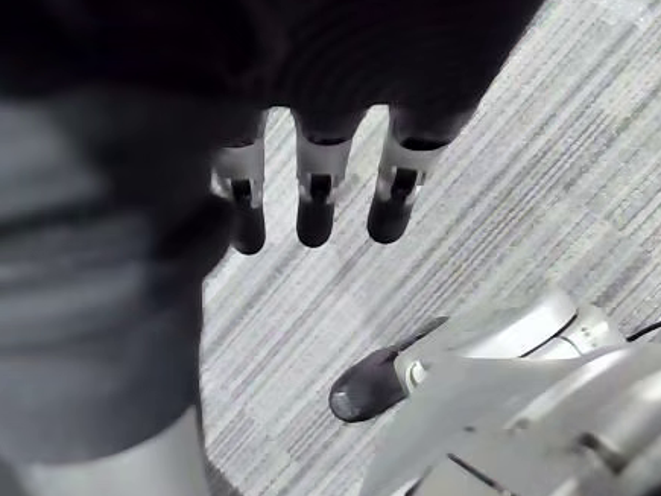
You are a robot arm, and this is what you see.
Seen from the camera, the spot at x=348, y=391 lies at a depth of 0.557 metres.
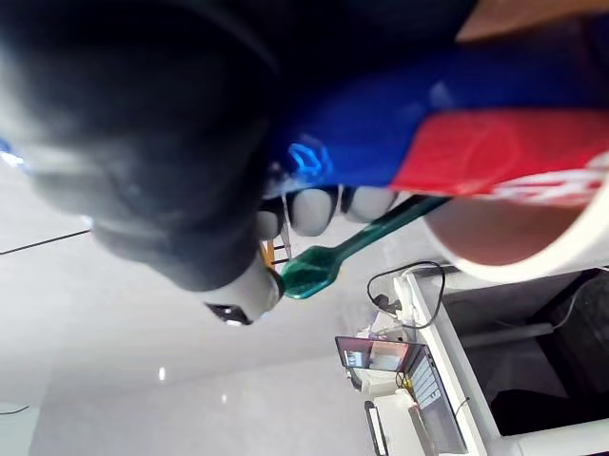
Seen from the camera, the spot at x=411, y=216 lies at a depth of 0.151 metres.
